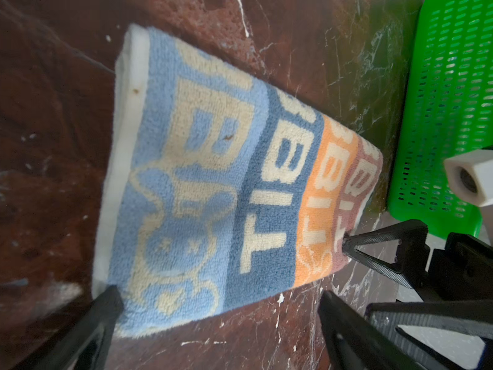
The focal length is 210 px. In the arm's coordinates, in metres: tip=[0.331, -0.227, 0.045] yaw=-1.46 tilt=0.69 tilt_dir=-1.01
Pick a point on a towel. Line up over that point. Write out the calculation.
Towel: at (241, 181)
Where the gripper would land: (192, 281)
Gap right in the image ≈ 0.033 m
Gap up in the image ≈ 0.047 m
Image right, in the arm's axes = (cos(yaw), sin(yaw)) = (cos(-1.46), sin(-1.46)) = (0.111, -0.994)
Image up, in the arm's axes = (-sin(yaw), cos(yaw)) = (0.994, 0.111)
Move = gap right × image right + gap up × image up = 0.033 × (0.111, -0.994) + 0.047 × (0.994, 0.111) = (0.050, -0.028) m
Target = tip + move = (0.331, -0.227) + (0.050, -0.028) = (0.381, -0.255) m
Distance to move = √(0.050² + (-0.028)²) = 0.057 m
Already lined up (within 0.02 m)? 0.057 ≥ 0.02, so no
